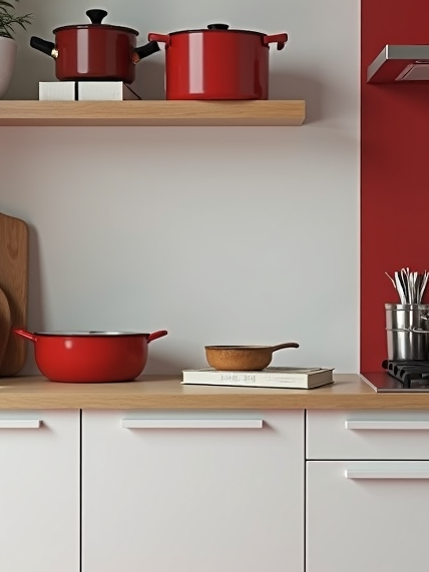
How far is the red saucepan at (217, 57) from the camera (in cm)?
270.9
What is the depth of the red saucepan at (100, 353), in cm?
266.6
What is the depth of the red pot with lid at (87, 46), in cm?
276.0
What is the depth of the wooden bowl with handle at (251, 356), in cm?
265.2
